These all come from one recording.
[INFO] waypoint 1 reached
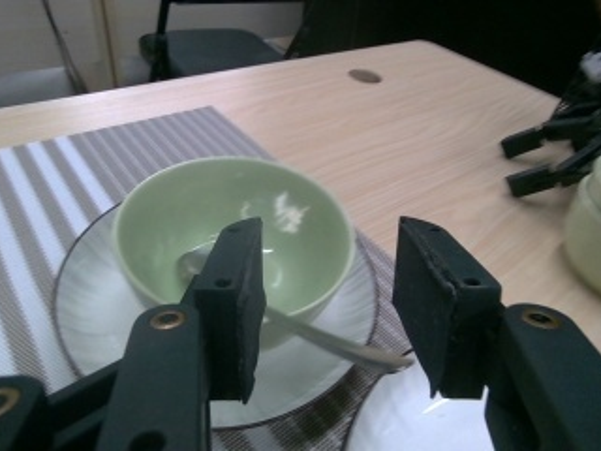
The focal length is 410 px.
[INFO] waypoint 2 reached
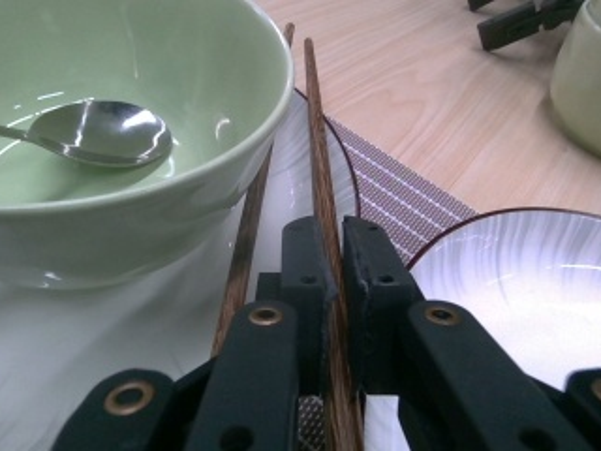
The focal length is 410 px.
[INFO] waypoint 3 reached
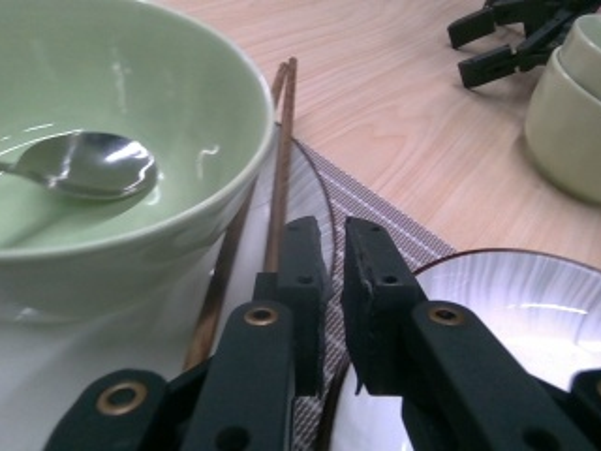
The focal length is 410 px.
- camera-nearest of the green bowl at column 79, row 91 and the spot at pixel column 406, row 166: green bowl at column 79, row 91
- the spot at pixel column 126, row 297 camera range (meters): 0.11
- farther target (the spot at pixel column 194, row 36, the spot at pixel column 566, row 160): spot at pixel column 566, row 160
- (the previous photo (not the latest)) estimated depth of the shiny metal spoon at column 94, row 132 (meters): 0.15
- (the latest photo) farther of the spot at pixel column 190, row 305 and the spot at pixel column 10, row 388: spot at pixel column 190, row 305
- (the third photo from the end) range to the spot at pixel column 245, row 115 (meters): 0.45
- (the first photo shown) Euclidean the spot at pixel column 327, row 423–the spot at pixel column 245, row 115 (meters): 0.33
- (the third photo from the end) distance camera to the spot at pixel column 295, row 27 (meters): 1.90
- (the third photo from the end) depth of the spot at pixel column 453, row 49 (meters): 1.31
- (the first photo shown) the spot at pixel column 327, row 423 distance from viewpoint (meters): 0.22
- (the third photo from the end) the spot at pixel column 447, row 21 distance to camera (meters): 1.30
